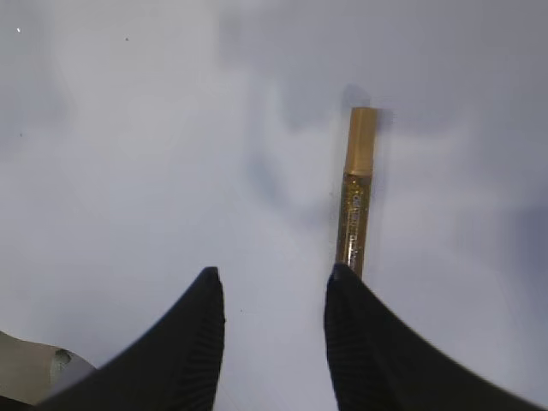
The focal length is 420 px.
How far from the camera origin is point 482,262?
0.688ft

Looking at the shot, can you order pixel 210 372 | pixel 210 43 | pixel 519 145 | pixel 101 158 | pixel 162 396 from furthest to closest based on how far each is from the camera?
1. pixel 101 158
2. pixel 210 43
3. pixel 519 145
4. pixel 210 372
5. pixel 162 396

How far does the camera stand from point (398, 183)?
0.689 ft

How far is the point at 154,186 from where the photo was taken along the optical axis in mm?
241

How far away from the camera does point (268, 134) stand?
0.721ft

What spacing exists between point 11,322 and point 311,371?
0.672 feet

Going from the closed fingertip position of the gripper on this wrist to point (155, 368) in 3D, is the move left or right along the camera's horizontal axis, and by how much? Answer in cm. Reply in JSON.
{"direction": "left", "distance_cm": 1.9}

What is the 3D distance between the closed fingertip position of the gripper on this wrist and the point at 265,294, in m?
0.124

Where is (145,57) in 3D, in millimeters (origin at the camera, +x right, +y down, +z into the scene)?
(-70, -71, 227)

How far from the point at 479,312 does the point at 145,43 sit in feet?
0.732

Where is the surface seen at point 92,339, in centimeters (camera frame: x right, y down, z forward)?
(-11.9, 9.7, 27.5)

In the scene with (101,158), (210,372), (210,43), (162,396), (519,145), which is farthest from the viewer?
(101,158)

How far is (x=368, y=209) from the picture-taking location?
21.0 centimetres

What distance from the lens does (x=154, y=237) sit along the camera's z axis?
0.248 meters

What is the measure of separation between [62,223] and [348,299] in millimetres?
222

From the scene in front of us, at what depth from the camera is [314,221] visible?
22.4 centimetres

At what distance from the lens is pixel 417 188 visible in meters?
0.209

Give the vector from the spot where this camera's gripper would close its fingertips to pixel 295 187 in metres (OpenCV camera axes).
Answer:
(0.012, -0.026, 0.101)

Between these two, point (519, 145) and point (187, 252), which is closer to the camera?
point (519, 145)

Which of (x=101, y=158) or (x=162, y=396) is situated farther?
(x=101, y=158)

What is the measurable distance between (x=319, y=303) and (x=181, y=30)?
16.4 centimetres

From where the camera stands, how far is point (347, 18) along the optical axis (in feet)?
0.658

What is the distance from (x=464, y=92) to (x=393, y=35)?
42 millimetres

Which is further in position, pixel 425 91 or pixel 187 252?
pixel 187 252

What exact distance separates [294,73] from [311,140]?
35 millimetres

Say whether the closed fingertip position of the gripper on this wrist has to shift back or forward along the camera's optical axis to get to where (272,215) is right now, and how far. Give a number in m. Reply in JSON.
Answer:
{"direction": "forward", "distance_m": 0.108}

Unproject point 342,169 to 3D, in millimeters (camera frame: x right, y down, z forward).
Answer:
(34, -10, 215)
